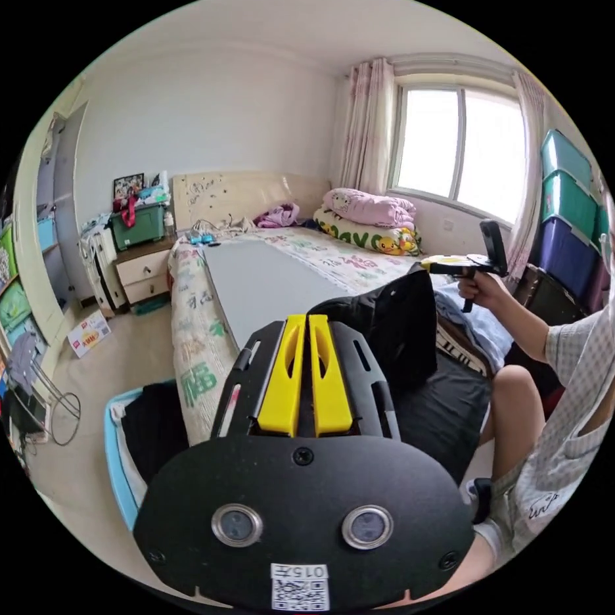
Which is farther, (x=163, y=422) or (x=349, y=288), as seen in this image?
(x=349, y=288)

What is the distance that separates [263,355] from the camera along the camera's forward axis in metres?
0.087

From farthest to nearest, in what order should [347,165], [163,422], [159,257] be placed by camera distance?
1. [347,165]
2. [159,257]
3. [163,422]

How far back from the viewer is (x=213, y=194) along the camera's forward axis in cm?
137.8

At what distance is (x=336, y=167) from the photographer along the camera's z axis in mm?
1814

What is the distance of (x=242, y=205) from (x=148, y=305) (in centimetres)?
123.4

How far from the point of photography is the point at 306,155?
1.696 meters

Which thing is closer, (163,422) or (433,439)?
(433,439)

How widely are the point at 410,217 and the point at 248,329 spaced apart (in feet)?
4.731

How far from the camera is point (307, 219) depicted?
1.851 metres

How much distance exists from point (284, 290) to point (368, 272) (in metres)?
0.453

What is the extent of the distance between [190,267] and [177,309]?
1.135 ft

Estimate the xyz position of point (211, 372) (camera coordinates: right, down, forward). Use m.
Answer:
(-0.204, 0.137, 0.344)

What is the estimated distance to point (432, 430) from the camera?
0.239 metres

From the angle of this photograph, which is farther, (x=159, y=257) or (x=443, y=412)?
(x=159, y=257)

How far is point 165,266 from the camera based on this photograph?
1.066 meters

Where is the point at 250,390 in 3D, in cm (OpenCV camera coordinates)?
(-2.4, 3.5, 7.0)

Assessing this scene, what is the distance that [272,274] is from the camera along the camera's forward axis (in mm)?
739

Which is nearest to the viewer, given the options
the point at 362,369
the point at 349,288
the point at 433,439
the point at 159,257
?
the point at 362,369

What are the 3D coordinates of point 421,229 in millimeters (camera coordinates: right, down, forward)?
(1032, -709, 1398)

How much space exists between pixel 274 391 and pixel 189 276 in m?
0.845

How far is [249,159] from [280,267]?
58.63 inches

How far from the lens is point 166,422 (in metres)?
0.347
